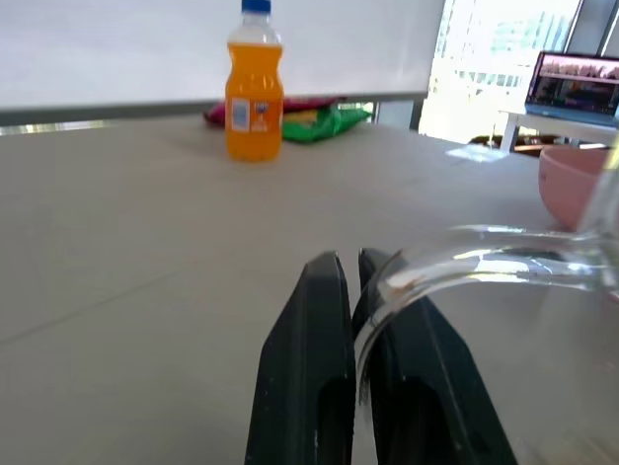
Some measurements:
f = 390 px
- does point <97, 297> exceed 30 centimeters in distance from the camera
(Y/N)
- N
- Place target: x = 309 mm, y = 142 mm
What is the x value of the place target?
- The x value of the place target is 309 mm.
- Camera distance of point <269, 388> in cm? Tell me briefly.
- Depth: 6 centimeters.
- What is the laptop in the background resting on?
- A white table
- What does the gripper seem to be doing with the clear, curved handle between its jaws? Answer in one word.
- Grasping
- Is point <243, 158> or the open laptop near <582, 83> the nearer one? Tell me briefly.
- Point <243, 158>, by the look of it.
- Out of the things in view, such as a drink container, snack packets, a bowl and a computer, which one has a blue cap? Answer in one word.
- Bottle
